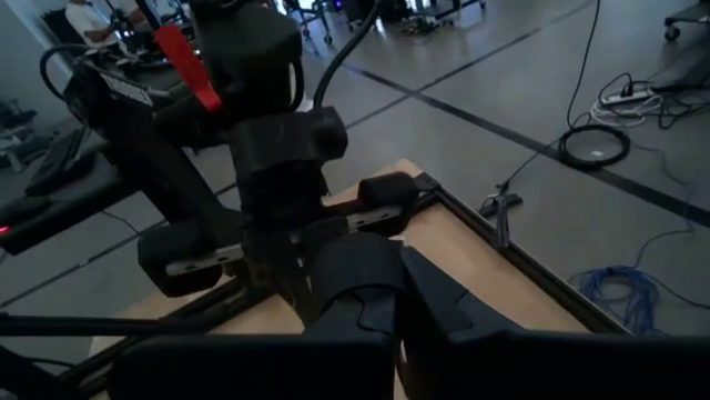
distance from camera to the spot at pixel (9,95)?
4152 mm.
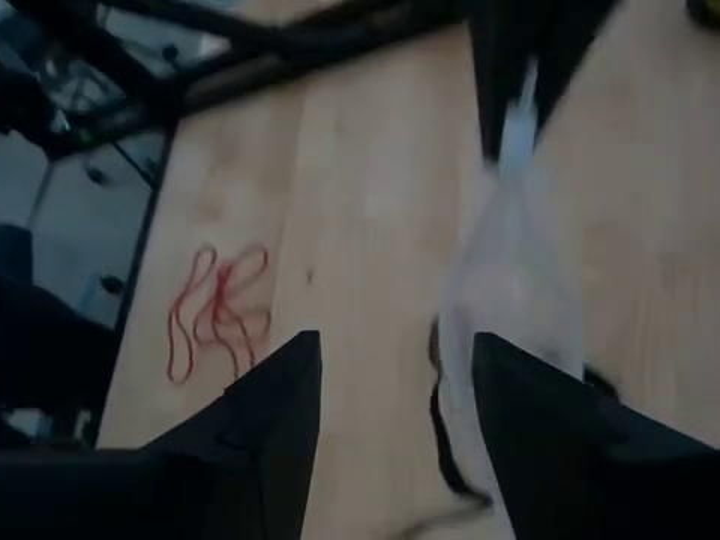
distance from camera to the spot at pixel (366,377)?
375 mm.
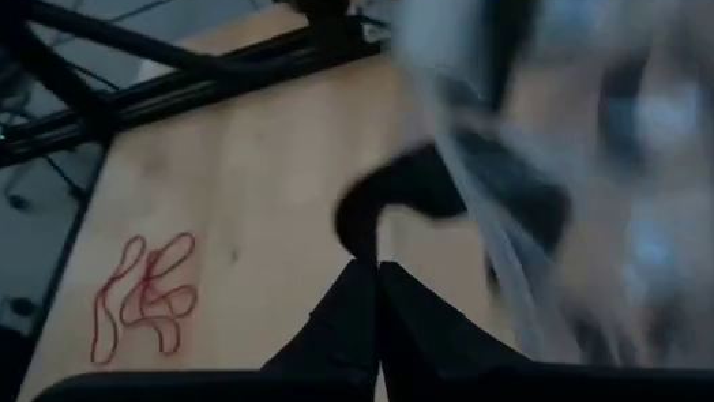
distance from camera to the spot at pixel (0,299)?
1609 mm.
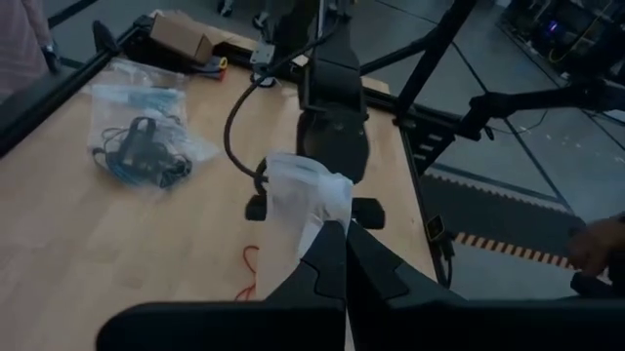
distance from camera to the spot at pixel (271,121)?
725 mm.
